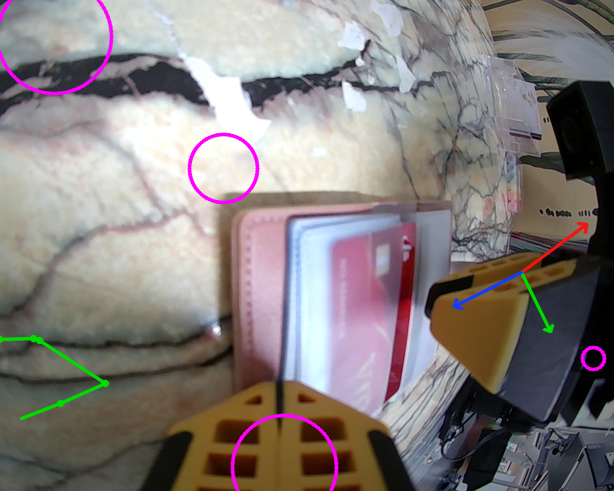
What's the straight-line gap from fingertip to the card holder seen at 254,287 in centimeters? 3.4 cm
